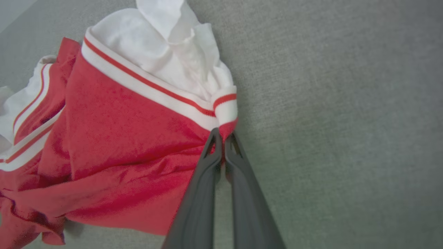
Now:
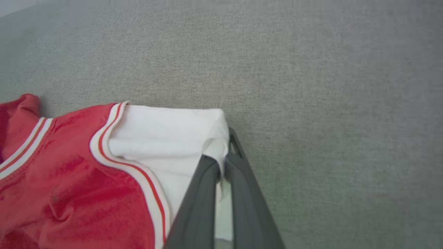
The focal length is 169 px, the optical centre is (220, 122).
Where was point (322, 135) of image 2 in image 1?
[255, 11]
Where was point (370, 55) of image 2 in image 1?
out of view
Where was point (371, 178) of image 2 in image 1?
[311, 29]
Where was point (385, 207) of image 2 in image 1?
[332, 48]
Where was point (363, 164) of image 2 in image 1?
[299, 19]
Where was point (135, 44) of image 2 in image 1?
[80, 14]
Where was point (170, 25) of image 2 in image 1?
out of view
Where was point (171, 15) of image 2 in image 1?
out of view
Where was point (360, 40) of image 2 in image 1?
out of view
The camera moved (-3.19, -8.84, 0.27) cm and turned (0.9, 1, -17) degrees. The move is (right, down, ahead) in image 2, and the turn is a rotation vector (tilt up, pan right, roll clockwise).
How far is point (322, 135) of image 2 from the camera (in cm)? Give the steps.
Same point in image 1: (255, 11)
Lens distortion: small
Without the rotation = (255, 11) rotated by (-0.9, -1, 17) degrees = (282, 30)
Parallax in y = 30 - 135 = -105 px
Pixels from centre = 30 - 122 = -92 px
Depth = (focal length · move down - pixels from centre · move ahead) / parallax = (169 · (-8.84) - (-92) · 0.27) / (-105) = (-1493.96 - (-24.84)) / (-105) = -1469.12 / (-105) = 14.0 cm
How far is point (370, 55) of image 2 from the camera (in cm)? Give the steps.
Same point in image 1: out of view, so can't triangulate
Estimated depth ≈ 14.8 cm
